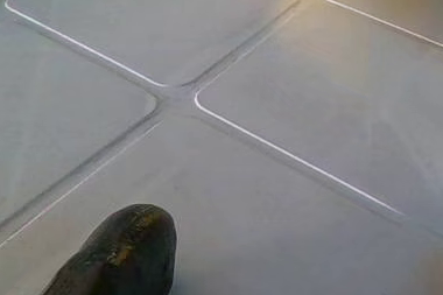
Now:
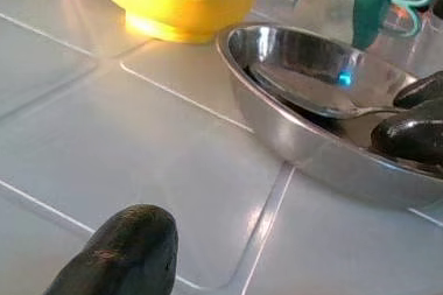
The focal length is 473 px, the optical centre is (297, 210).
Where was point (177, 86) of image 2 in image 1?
[384, 13]
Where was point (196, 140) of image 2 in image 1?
[416, 72]
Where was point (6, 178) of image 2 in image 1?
[238, 122]
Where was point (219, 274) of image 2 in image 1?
out of view
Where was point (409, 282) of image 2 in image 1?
out of view
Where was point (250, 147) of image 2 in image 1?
out of view
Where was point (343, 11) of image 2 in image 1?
out of view
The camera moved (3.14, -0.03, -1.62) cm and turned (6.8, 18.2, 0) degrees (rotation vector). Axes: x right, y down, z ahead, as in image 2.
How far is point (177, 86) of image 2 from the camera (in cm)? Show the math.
Match in image 1: (384, 13)
Lens distortion: small
With the camera's turn undone = (384, 13) rotated by (-6.8, -18.2, 0) degrees = (232, 78)
Parallax in x = 232 − 177 = 55 px
Pixels from centre = 232 − 297 = -65 px
Depth = (focal length × move right − pixels from centre × move ahead) ÷ parallax = (473 × 3.14 − (-65) × (-1.62)) ÷ 55 = (1485.22 − 105.3) ÷ 55 = 1379.92 ÷ 55 = 25.1 cm
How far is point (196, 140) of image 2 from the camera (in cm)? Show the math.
Match in image 1: (416, 72)
Lens distortion: small
With the camera's turn undone = (416, 72) rotated by (-6.8, -18.2, 0) degrees = (262, 134)
Parallax in x = 262 − 196 = 66 px
Pixels from centre = 262 − 297 = -35 px
Depth = (focal length × move right − pixels from centre × move ahead) ÷ parallax = (473 × 3.14 − (-35) × (-1.62)) ÷ 66 = (1485.22 − 56.7) ÷ 66 = 1428.52 ÷ 66 = 21.6 cm
